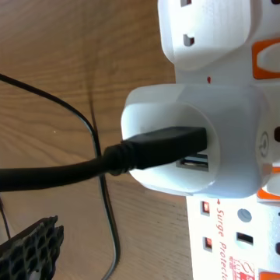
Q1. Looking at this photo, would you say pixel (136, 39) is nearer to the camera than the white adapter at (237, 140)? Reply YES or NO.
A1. NO.

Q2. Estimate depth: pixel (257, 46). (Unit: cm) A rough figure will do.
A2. Around 10 centimetres.

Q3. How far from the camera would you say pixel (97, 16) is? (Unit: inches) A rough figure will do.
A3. I'd estimate 8 inches.

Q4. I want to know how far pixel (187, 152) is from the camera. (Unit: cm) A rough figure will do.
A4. Its depth is about 8 centimetres.

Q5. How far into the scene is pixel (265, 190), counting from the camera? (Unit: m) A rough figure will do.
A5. 0.11 metres from the camera.

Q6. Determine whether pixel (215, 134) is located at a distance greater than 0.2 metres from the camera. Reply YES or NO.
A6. NO.

